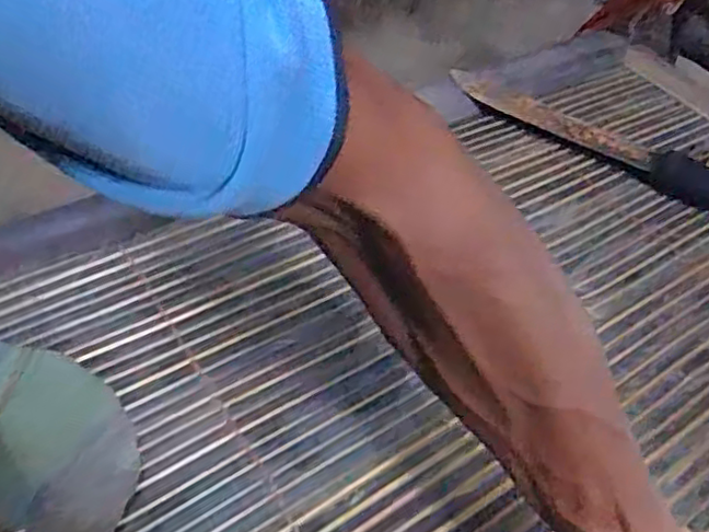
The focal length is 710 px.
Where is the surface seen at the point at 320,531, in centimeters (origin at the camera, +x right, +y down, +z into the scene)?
(-1.9, 15.7, 44.3)

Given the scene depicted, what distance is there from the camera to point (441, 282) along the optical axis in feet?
0.817

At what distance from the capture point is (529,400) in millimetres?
267

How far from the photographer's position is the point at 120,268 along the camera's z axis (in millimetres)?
586

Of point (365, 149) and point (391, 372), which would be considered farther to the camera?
point (391, 372)

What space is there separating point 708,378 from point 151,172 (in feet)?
1.496

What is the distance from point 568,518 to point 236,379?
0.286 meters

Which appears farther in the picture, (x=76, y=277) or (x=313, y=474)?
(x=76, y=277)

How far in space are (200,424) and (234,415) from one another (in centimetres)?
2.2

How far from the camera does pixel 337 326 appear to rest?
0.543 m

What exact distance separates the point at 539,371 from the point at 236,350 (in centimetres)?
31.7

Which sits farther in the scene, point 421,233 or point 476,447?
point 476,447

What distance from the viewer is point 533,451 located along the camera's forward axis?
28.2 cm

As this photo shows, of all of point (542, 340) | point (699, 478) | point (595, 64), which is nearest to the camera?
point (542, 340)

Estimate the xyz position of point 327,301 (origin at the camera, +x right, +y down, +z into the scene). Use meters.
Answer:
(-0.019, 0.027, 0.557)

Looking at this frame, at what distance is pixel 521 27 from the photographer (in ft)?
5.211

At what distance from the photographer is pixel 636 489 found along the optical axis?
28.9 centimetres

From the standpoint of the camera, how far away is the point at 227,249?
602 mm

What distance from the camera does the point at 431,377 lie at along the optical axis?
0.954 feet

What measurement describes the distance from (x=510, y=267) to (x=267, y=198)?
9.0 centimetres

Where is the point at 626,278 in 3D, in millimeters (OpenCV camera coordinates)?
(227, 11, 570)

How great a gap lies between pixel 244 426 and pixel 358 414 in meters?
0.075

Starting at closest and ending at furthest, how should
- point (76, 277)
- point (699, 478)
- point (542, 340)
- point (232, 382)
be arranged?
1. point (542, 340)
2. point (699, 478)
3. point (232, 382)
4. point (76, 277)
